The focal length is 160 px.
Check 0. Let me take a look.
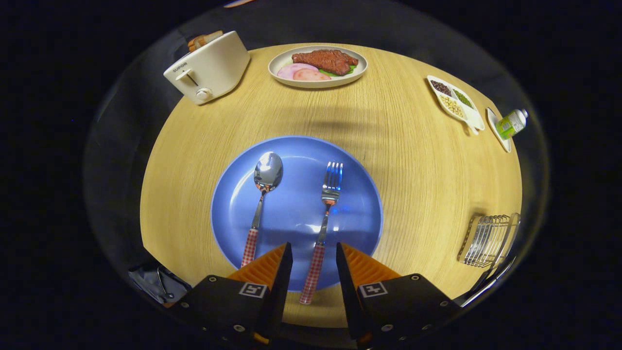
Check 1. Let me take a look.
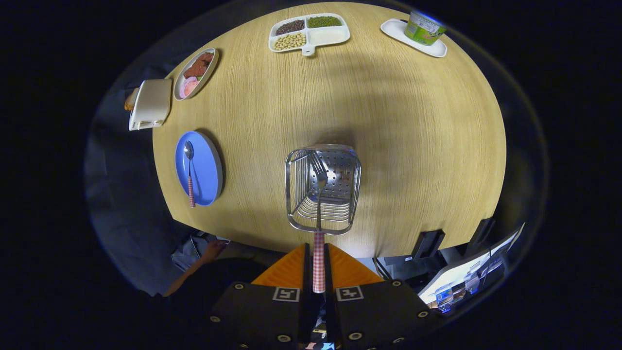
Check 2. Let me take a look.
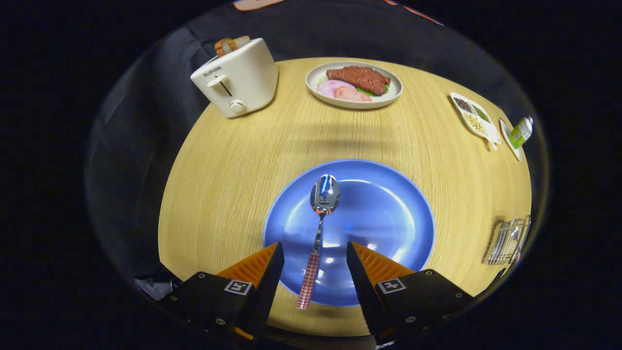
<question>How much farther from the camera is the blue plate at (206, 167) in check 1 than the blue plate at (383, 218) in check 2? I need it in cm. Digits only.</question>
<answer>13.9</answer>
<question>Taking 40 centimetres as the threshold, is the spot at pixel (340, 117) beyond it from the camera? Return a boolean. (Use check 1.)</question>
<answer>False</answer>
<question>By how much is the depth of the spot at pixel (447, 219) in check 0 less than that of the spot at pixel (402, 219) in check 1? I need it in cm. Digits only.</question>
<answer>7.6</answer>
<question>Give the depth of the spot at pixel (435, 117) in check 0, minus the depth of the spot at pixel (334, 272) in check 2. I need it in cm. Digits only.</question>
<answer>4.2</answer>
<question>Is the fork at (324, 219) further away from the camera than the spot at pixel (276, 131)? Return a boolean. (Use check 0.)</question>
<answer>False</answer>
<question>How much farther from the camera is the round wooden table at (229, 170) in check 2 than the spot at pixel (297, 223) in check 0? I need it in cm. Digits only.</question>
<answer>7.1</answer>
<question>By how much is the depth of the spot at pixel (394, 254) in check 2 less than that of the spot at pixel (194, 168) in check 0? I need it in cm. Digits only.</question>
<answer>6.9</answer>
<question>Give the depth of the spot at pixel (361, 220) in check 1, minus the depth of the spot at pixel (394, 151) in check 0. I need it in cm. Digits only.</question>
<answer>6.6</answer>
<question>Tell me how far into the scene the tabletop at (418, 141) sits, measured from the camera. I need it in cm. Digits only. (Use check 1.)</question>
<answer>20.5</answer>
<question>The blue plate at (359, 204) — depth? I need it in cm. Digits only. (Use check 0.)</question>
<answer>18.5</answer>
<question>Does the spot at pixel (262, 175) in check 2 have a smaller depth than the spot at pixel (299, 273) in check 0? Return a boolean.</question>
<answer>False</answer>
